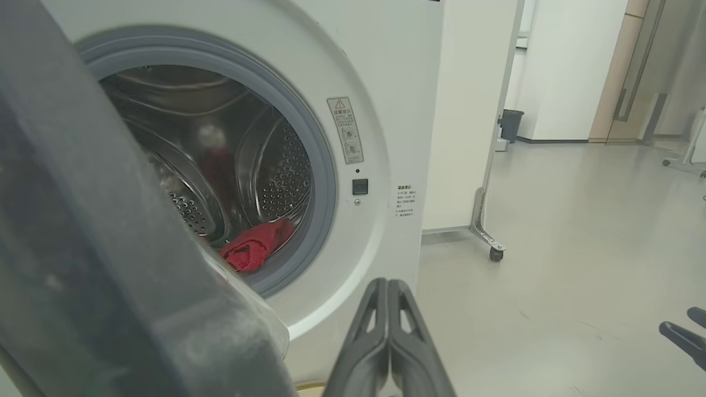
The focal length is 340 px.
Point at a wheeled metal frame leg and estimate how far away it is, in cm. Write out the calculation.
Location: (482, 198)
Edge pixels: (474, 200), (494, 261)
Size in the image = sqrt((494 - 474)^2 + (261 - 200)^2) = 64 px
True size ≈ 23.0 cm
Depth = focal length * true size / size in the image = 340 * 23.0 / 64 = 122.2 cm
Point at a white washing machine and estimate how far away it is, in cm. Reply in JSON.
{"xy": [269, 81], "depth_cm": 34.2}
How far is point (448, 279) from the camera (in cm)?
104.8
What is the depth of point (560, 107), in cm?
305.5
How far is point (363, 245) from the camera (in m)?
0.465
